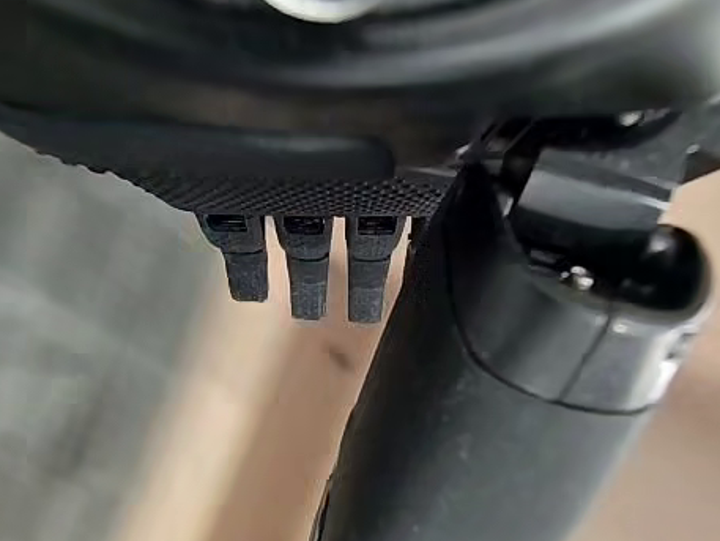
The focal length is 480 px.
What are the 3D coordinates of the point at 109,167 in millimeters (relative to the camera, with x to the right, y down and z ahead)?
(-35, -14, 67)

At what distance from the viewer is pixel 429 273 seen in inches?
2.38

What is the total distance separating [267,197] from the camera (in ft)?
0.296

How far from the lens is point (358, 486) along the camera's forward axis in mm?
71

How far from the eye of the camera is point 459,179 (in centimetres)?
6.3

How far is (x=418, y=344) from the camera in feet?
0.198

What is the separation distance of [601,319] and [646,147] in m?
0.021

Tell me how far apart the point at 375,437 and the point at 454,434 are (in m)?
0.013

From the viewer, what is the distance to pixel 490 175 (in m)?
0.060

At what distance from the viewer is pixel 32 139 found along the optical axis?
6.0cm

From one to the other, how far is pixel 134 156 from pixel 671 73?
0.202 feet

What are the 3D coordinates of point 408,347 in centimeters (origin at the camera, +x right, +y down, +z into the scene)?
(0.6, 1.0, 6.1)

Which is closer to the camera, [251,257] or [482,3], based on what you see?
[482,3]

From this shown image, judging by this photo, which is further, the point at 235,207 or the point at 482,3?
the point at 235,207

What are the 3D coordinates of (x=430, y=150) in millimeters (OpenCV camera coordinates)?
(9, -15, 60)

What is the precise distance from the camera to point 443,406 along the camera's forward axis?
0.058m

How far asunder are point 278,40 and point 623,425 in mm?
57

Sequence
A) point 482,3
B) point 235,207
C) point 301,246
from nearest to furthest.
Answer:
1. point 482,3
2. point 235,207
3. point 301,246

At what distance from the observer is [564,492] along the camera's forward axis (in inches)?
2.37

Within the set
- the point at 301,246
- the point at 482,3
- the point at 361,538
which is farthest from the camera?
the point at 301,246

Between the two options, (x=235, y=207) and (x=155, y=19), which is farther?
(x=235, y=207)

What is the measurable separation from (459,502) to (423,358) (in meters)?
0.021
